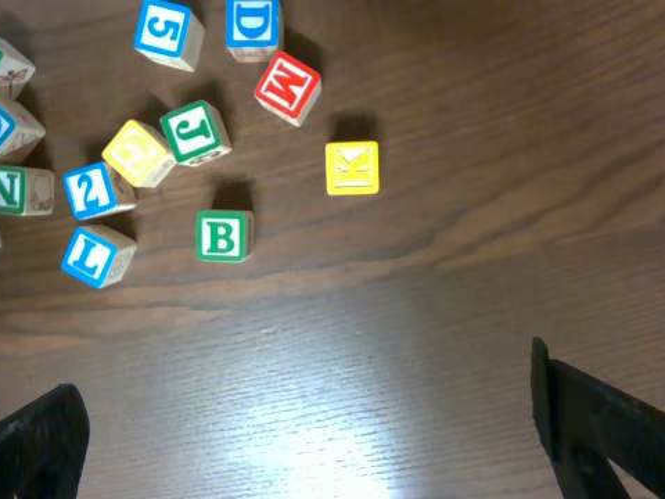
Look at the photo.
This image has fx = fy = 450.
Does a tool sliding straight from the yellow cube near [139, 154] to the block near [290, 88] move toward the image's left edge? no
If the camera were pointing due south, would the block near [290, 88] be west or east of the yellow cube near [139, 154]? west
